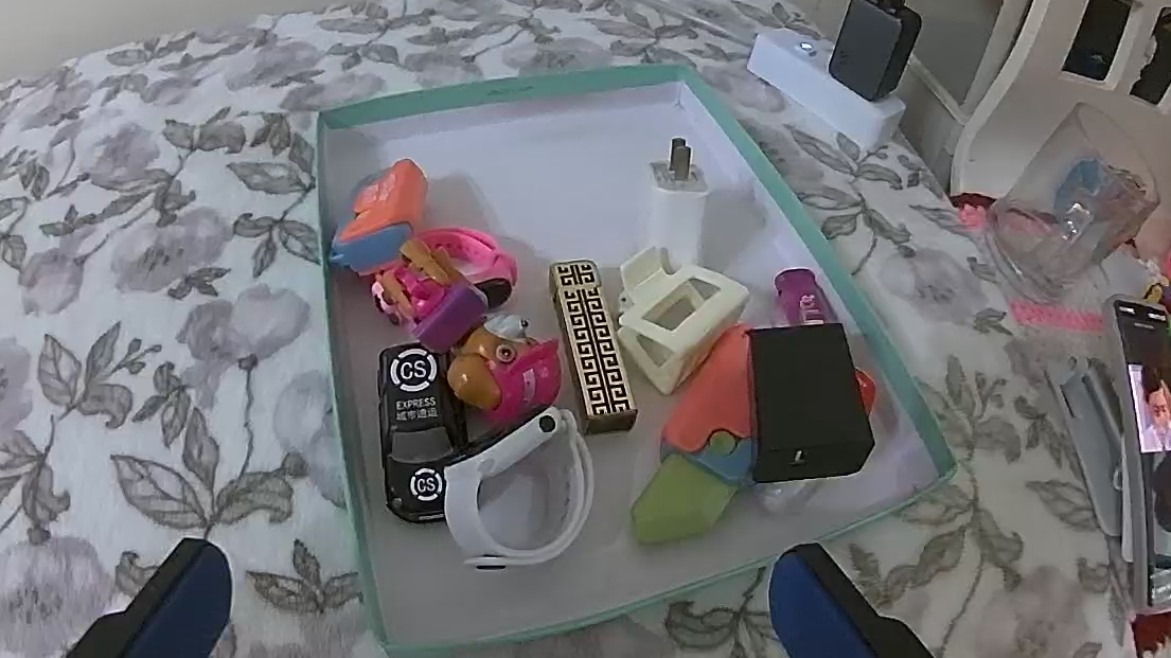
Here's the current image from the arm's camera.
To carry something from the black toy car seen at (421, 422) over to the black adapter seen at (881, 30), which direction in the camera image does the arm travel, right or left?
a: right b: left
a

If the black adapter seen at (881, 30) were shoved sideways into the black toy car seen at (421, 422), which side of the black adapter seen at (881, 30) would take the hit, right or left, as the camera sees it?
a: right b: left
b

